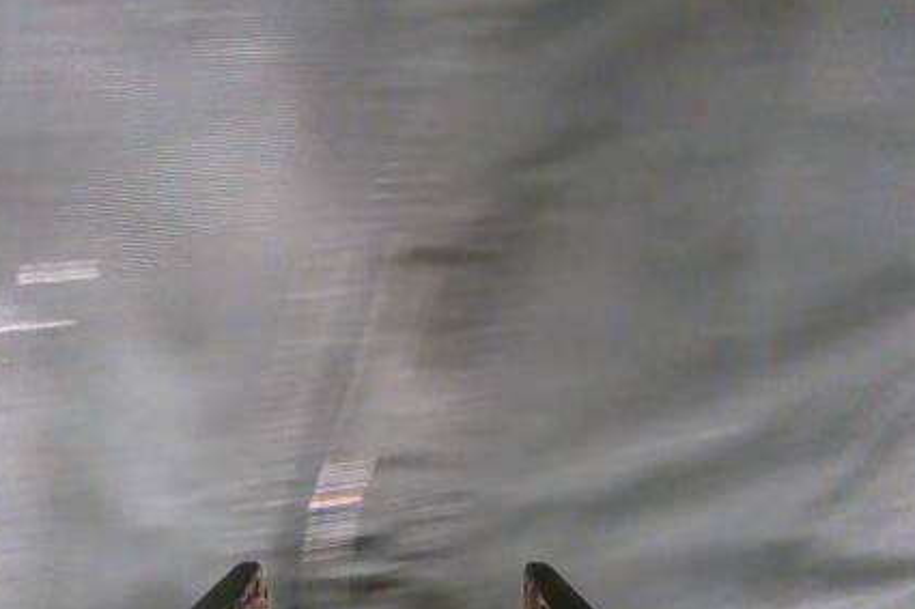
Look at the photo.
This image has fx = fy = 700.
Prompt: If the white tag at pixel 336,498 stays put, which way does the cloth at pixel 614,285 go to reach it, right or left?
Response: left

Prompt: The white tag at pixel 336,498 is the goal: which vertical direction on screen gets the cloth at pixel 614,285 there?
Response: down

